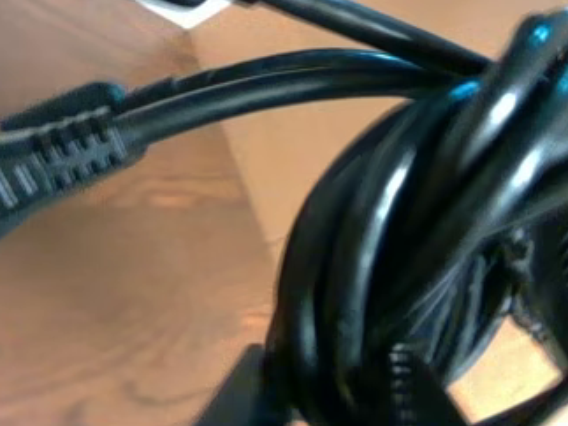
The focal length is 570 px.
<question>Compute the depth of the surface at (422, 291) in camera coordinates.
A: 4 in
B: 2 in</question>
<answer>A</answer>
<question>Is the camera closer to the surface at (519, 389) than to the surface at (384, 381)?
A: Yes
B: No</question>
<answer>B</answer>
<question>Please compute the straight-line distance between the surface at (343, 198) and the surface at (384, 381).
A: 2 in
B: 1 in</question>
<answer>B</answer>
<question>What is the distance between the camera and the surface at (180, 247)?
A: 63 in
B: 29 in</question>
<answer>B</answer>
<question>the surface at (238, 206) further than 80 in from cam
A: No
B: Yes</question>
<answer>A</answer>
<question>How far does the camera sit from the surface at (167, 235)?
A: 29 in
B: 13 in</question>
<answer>A</answer>
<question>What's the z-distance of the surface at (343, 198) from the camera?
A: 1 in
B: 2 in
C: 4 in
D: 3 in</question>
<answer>C</answer>
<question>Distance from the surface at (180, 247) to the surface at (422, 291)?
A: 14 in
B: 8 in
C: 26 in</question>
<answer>C</answer>
